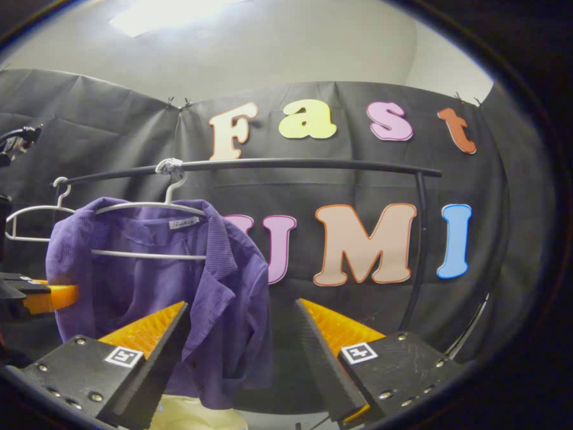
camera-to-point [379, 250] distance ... 62.5 centimeters.
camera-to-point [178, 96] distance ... 104.7 centimeters.
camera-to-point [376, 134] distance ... 72.6 centimeters.
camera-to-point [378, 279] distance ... 61.9 centimeters.
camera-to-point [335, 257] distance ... 64.8 centimeters.
